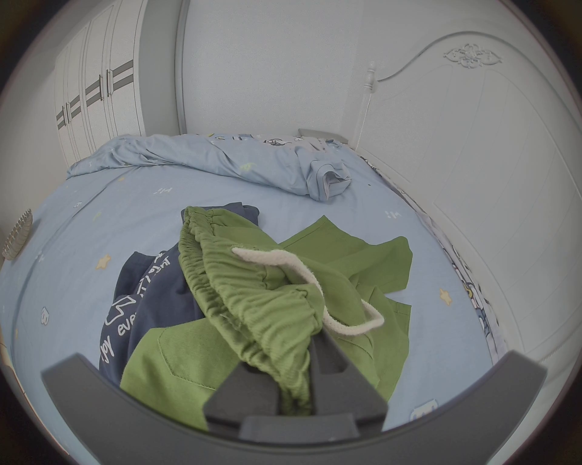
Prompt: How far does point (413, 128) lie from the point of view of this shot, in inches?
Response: 16.7in.

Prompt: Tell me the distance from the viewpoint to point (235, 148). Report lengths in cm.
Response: 39.8cm.

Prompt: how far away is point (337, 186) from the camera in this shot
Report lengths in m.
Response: 0.377m.

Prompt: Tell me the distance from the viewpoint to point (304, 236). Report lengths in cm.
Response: 27.3cm.

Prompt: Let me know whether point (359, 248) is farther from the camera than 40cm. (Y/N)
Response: N.

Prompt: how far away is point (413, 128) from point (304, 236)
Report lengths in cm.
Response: 61.1cm.

